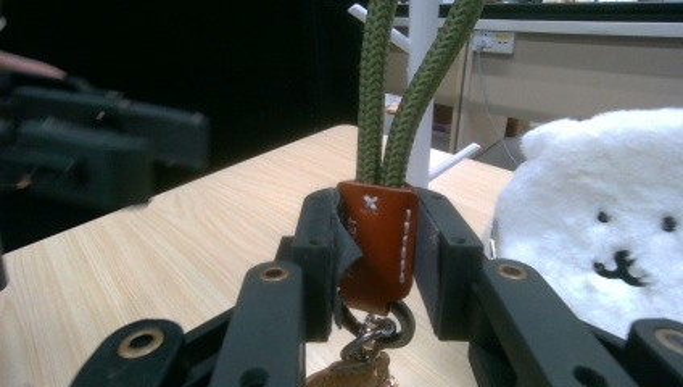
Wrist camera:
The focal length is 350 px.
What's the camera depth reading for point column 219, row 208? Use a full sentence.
As far as I can tell, point column 219, row 208 is 42.6 cm from the camera.
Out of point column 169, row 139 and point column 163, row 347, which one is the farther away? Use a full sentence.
Depth comparison of point column 169, row 139 and point column 163, row 347: the farther is point column 169, row 139.
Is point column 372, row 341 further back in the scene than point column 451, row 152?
nope
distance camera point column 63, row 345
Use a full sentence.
The camera is separated from point column 63, row 345 by 26.8 cm.
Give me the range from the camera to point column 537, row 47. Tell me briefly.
Point column 537, row 47 is at a depth of 132.2 cm.
